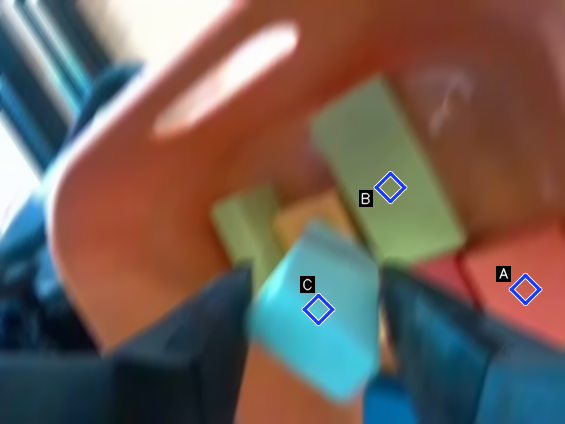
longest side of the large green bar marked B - 60mm
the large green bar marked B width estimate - 28mm
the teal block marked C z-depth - 82mm
